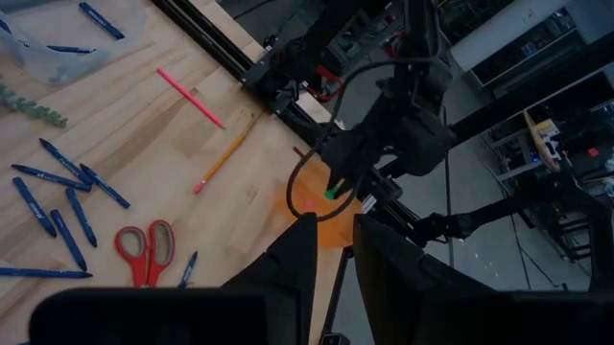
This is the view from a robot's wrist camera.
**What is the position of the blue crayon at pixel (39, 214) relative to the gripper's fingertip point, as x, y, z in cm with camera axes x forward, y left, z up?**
(27.1, 34.4, -2.9)

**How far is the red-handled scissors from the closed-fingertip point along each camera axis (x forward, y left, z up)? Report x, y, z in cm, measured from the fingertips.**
(35.1, 23.1, -9.1)

